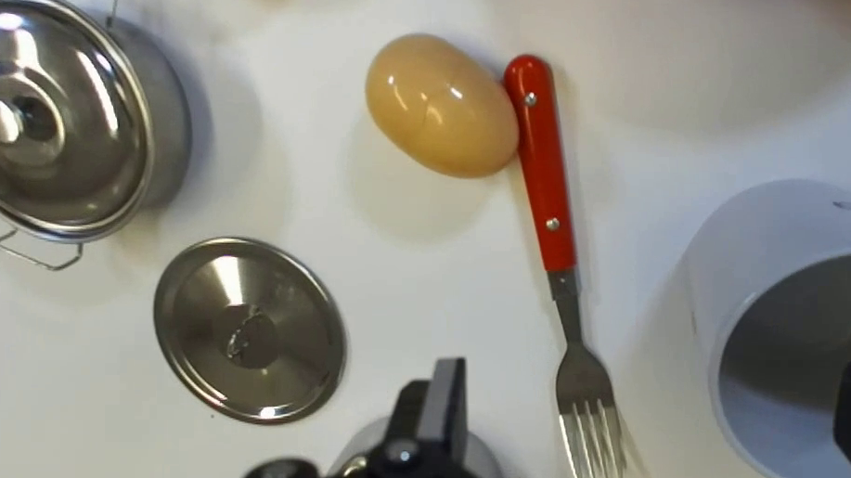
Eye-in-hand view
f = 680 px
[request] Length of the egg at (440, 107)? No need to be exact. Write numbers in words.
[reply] six centimetres
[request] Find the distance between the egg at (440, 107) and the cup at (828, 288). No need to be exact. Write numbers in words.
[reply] seventeen centimetres
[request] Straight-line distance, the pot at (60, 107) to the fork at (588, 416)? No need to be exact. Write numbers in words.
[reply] twenty-six centimetres
